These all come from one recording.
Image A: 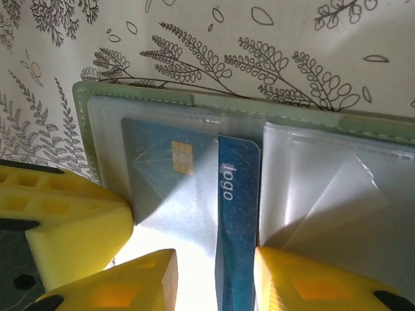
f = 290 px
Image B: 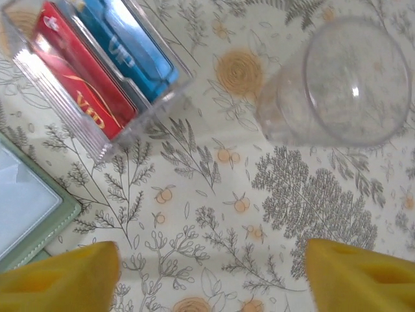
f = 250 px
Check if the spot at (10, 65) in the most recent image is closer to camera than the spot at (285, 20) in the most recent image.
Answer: yep
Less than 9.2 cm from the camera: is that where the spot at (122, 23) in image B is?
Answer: nope
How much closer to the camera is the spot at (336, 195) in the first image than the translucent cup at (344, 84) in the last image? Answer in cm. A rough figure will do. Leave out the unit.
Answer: 14
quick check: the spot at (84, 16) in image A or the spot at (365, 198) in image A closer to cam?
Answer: spot at (365, 198) in image A
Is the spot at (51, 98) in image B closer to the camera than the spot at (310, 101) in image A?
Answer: nope
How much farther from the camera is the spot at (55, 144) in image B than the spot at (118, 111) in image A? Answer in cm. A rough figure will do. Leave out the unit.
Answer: 8
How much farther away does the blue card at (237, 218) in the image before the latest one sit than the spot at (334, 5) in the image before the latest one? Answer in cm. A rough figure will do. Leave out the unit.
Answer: 3
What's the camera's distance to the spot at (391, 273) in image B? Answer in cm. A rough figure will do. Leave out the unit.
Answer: 7
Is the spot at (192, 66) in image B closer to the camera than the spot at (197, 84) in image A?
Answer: nope
